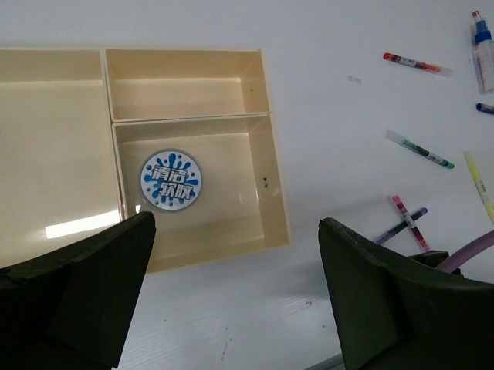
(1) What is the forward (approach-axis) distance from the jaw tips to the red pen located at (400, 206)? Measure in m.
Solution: Ignoring sideways offset, the red pen located at (400, 206) is ahead of the fingertips along the tool axis by 0.184 meters.
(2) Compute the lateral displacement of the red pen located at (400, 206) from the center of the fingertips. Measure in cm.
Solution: Centering the tool tip on the red pen located at (400, 206) calls for a sideways translation of 23.3 centimeters right.
